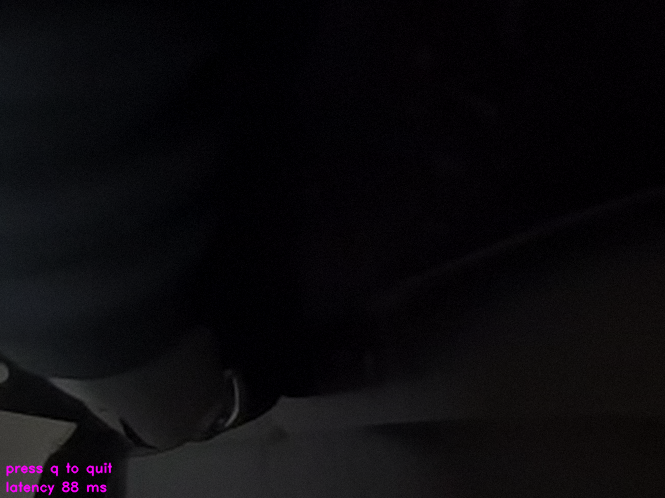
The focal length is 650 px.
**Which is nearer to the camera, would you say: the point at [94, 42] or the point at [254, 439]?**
the point at [94, 42]

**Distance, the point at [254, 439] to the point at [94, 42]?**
about 8.4 cm

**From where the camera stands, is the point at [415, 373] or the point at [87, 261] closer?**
the point at [87, 261]

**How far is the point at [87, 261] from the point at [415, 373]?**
about 4.9 cm

